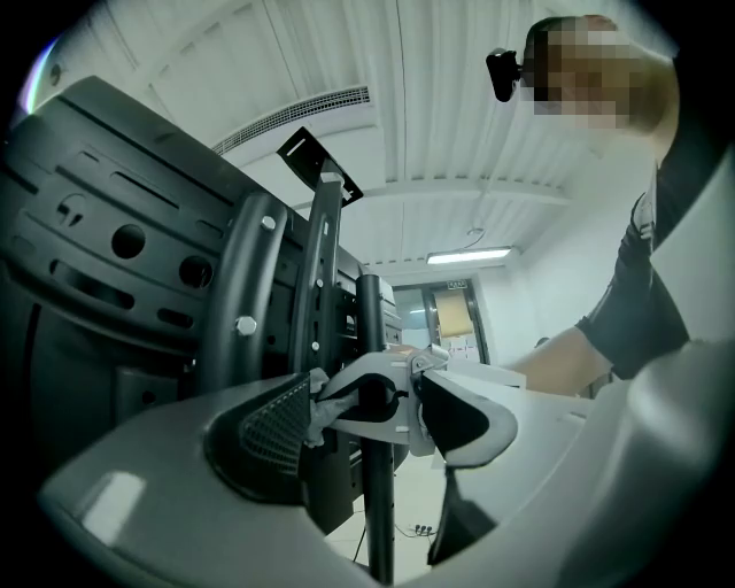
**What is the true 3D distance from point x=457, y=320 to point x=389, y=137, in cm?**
300 cm.

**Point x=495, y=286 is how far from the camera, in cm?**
277 cm.

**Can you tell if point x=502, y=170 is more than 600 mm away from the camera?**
Yes.

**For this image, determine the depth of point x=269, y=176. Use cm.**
112 cm.

